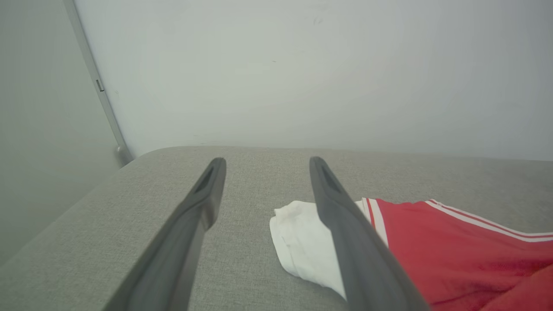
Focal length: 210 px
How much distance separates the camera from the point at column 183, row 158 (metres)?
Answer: 0.443 m
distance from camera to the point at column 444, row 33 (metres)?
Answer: 0.496 m
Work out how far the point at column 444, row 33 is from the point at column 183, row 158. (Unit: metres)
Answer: 0.678 m
